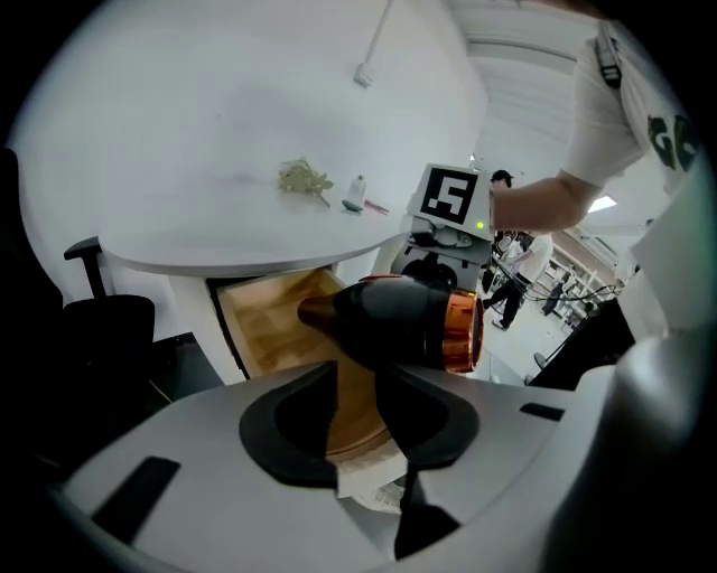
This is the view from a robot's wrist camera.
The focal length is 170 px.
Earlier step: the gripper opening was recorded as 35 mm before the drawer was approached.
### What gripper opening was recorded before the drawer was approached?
The recorded gripper opening was 35 mm.

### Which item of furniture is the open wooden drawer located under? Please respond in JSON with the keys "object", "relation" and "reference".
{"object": "open wooden drawer", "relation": "under", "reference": "white table"}

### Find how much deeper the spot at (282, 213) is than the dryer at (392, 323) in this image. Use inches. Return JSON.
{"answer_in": 5.4}

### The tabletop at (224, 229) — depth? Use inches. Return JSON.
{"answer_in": 5.8}

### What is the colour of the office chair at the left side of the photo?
Black

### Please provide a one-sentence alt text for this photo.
A wrist-level view shows black gripper jaws in front of a hair dryer near an open wooden drawer beneath a white table, with people in the background.

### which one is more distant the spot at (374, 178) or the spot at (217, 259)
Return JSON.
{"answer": "spot at (374, 178)"}

